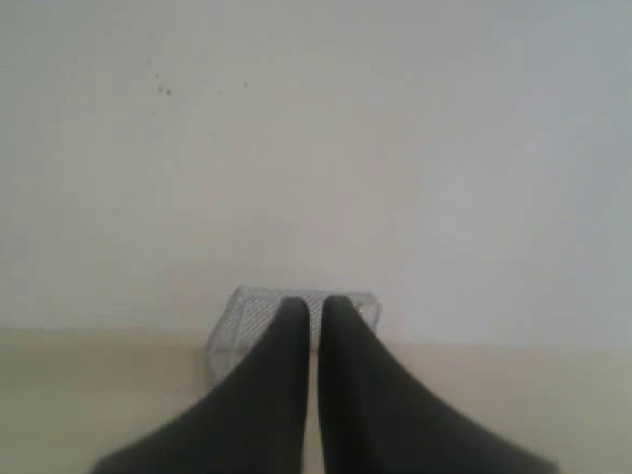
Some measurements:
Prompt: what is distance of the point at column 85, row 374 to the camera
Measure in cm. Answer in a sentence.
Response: Seen from the camera, the point at column 85, row 374 lies at a depth of 61.8cm.

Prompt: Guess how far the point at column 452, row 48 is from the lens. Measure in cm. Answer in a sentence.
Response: The z-distance from the camera to the point at column 452, row 48 is 68.3cm.

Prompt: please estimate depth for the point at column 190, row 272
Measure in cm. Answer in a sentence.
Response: Along the camera's viewing axis, the point at column 190, row 272 is 71.5cm out.

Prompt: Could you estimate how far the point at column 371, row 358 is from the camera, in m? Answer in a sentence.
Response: The depth of the point at column 371, row 358 is 0.088m.

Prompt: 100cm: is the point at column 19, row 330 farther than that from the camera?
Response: no

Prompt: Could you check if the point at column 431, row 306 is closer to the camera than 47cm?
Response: no

